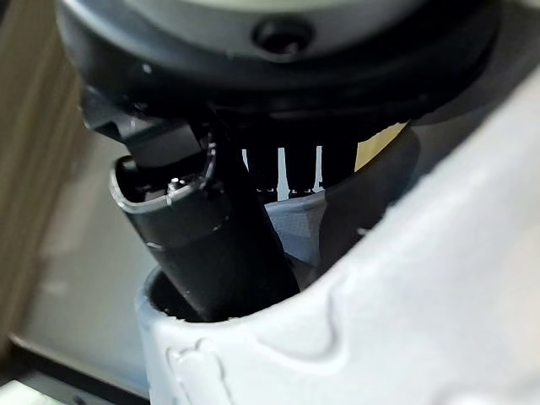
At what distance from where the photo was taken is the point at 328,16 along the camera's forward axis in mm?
39

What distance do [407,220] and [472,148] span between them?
1.8cm

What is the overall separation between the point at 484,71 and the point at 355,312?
0.067 meters

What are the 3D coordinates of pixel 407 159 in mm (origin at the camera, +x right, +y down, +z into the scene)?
(58, -22, 108)

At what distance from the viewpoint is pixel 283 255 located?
81 millimetres

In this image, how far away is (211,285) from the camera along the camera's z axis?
66 mm

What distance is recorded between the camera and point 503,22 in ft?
0.214

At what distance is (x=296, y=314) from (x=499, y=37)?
8.4cm

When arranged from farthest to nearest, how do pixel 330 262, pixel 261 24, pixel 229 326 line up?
pixel 330 262
pixel 229 326
pixel 261 24

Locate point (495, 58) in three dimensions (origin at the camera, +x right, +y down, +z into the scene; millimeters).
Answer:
(59, -40, 66)

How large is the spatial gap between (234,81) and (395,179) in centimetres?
8.9

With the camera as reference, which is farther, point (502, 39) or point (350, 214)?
point (350, 214)

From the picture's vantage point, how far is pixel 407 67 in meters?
0.047

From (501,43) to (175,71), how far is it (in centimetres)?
8.0

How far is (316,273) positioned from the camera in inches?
4.03

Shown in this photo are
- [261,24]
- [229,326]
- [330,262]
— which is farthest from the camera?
[330,262]

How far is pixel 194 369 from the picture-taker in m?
0.067

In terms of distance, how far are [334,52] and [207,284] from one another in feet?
0.189

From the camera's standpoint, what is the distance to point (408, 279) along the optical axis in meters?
0.045

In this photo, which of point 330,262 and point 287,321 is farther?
point 330,262

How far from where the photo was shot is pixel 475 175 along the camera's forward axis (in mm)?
42

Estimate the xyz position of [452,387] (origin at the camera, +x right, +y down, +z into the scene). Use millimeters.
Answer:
(32, 31, 45)

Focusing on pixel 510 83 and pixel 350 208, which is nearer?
pixel 510 83
